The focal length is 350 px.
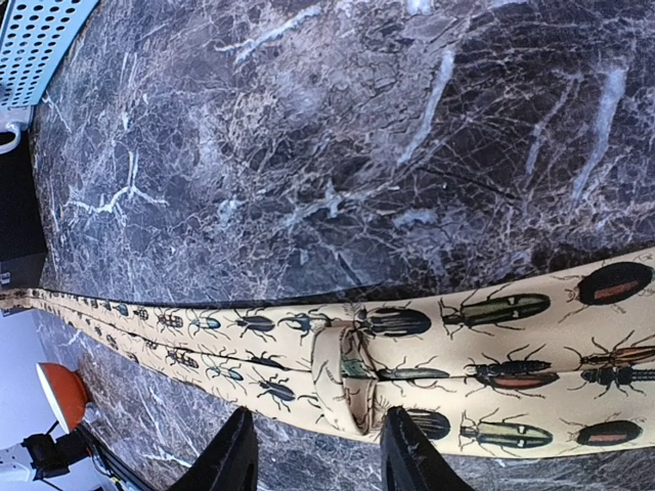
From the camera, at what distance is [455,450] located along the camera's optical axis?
0.350 feet

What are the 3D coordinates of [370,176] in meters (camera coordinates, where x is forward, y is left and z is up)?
(0.117, -0.018, 0.024)

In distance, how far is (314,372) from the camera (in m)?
0.121

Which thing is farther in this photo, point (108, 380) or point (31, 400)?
point (31, 400)

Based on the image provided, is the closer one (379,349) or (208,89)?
(379,349)

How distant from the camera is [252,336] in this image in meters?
0.160

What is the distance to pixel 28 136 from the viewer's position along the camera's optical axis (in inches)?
15.94

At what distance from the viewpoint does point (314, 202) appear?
0.431 ft

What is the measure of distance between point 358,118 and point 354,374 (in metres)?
0.090

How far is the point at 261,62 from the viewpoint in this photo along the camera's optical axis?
0.133m

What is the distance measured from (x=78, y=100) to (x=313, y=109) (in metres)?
0.271

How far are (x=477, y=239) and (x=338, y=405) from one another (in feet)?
0.244

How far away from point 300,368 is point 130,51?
0.227m

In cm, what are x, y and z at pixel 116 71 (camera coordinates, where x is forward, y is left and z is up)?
(20.5, 14.7, 12.8)

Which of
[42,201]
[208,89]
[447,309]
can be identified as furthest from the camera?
[42,201]

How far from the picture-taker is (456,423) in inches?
4.22

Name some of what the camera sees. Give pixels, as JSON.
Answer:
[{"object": "tie", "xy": [490, 347]}]

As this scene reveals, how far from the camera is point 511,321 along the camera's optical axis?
9.4 cm
